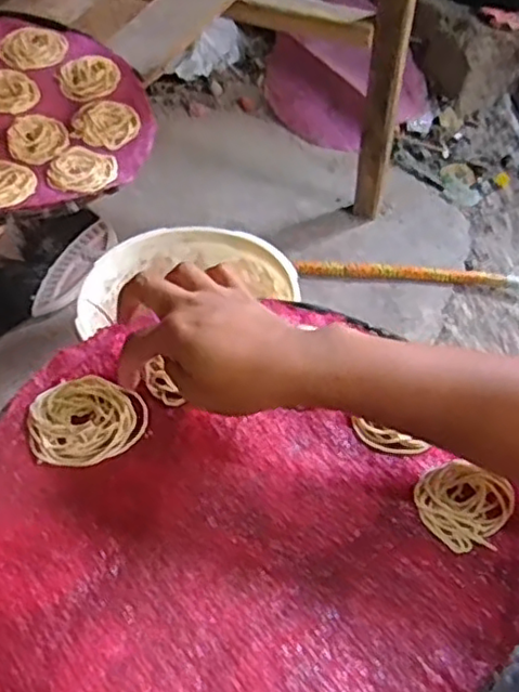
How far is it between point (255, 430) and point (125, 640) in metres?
0.159

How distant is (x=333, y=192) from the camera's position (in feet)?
4.373

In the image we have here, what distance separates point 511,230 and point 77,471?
1034 millimetres

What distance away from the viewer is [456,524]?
426 mm

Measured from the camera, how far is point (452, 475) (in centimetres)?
44.5

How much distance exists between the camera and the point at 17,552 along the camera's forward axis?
0.415 m

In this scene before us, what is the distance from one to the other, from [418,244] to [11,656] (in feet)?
3.328

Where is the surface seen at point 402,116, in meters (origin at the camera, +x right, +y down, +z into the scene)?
(0.288, -0.459, 1.422)

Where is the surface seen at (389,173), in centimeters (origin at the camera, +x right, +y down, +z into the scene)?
(24.9, -32.7, 134.8)

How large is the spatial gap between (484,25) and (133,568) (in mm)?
1374

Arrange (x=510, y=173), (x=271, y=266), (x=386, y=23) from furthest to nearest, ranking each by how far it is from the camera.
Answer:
(x=510, y=173)
(x=386, y=23)
(x=271, y=266)

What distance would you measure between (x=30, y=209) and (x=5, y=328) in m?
0.409

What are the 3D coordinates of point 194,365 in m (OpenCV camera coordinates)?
(-0.039, 0.012, 0.428)

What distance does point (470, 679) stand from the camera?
36.2 cm

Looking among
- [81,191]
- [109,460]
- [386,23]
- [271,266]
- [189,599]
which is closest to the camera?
[189,599]

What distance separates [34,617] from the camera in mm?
390

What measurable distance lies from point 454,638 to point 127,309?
291mm

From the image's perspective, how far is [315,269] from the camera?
3.769 feet

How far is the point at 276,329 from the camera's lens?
1.412 ft

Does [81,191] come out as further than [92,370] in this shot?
Yes

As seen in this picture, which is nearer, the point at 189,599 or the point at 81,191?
the point at 189,599

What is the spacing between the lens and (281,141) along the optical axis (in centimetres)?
145.6
